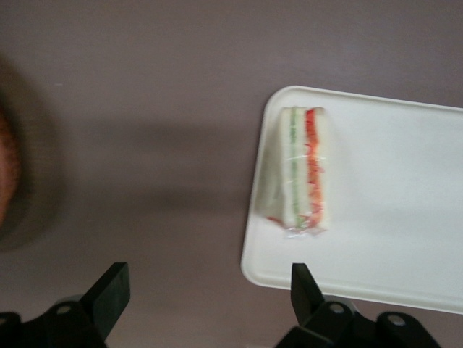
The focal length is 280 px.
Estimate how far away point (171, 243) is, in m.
0.391
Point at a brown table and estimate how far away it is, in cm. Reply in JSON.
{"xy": [145, 108], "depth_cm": 34.3}
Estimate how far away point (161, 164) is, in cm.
36.0
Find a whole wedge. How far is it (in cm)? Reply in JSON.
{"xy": [305, 170], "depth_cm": 29.0}
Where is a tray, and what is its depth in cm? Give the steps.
Location: (391, 218)
Opposite edges: (350, 297), (378, 98)
Size in pixels = sqrt((378 - 350)**2 + (297 - 98)**2) = 201 px
Actual size ~ 27.1 cm
Distance from the camera = focal length * actual size / size in pixels = 280 * 27.1 / 201 = 37.8 cm
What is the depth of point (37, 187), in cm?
37.7
